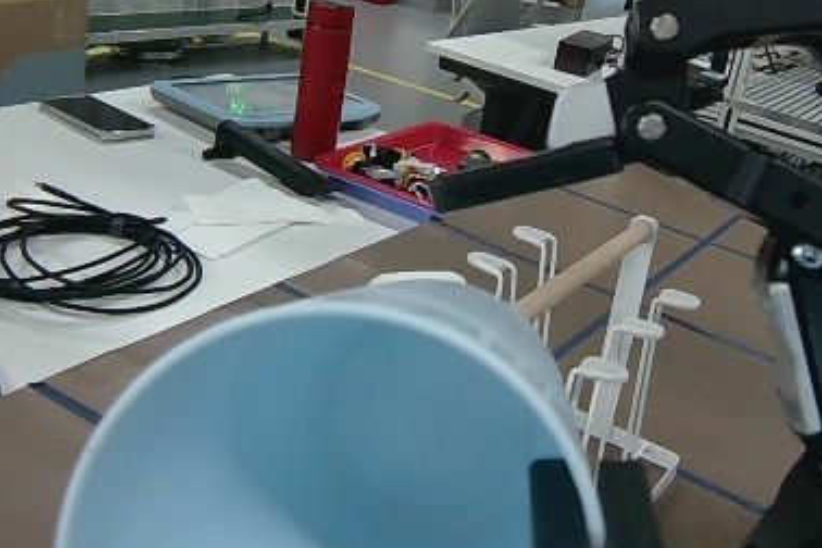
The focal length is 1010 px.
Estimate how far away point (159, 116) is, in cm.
145.1
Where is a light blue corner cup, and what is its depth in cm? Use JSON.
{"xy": [318, 459], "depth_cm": 20.5}
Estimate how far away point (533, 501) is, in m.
0.144
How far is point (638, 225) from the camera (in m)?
0.688
